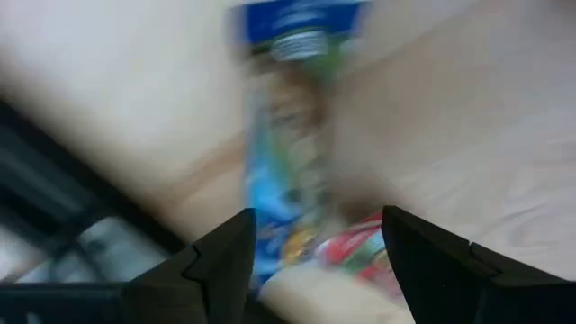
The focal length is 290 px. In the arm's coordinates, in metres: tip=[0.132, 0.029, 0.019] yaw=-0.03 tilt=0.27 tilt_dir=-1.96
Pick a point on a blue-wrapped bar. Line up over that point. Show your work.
Blue-wrapped bar: pixel (288, 180)
Spot straight below the gripper: (317, 201)
Gap right in the picture ≈ -0.012 m
Gap up in the picture ≈ 0.011 m
Picture right, in the arm's axes = (cos(yaw), sin(yaw)) = (cos(-0.03), sin(-0.03)) = (1.000, -0.030)
Picture up, in the arm's axes = (-sin(yaw), cos(yaw)) = (0.030, 1.000)
Move = gap right × picture right + gap up × picture up = -0.012 × (1.000, -0.030) + 0.011 × (0.030, 1.000) = (-0.012, 0.011) m
Goal = tip + move = (0.132, 0.029) + (-0.012, 0.011) = (0.120, 0.040) m
Length of the move = √((-0.012)² + 0.011²) = 0.016 m
Lined up before the move (within 0.02 m)? 0.016 < 0.02, so yes
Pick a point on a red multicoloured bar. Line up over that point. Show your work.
Red multicoloured bar: pixel (361, 252)
Spot straight below the gripper: (317, 201)
Gap right in the picture ≈ 0.021 m
Gap up in the picture ≈ -0.030 m
Picture right, in the arm's axes = (cos(yaw), sin(yaw)) = (cos(-0.03), sin(-0.03)) = (1.000, -0.030)
Picture up, in the arm's axes = (-sin(yaw), cos(yaw)) = (0.030, 1.000)
Move = gap right × picture right + gap up × picture up = 0.021 × (1.000, -0.030) + (-0.030) × (0.030, 1.000) = (0.020, -0.031) m
Goal = tip + move = (0.132, 0.029) + (0.020, -0.031) = (0.152, -0.002) m
Length of the move = √(0.020² + (-0.031)²) = 0.037 m
Lined up before the move (within 0.02 m)? 0.037 ≥ 0.02, so no
